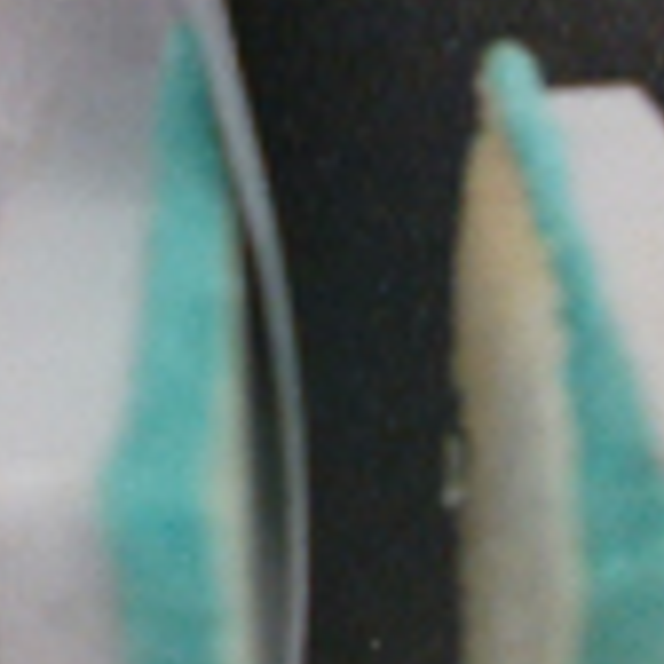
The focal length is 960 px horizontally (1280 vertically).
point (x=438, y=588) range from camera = 0.096m
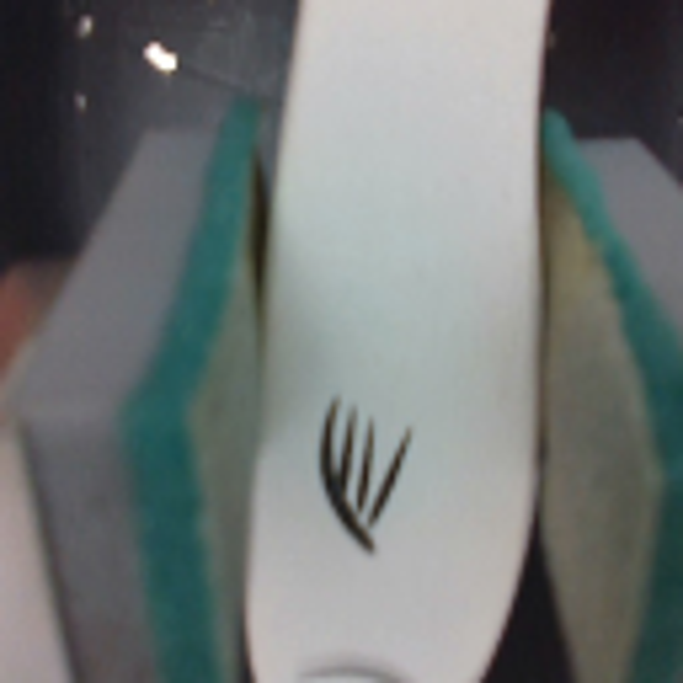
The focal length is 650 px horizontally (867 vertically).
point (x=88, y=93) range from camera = 0.141m
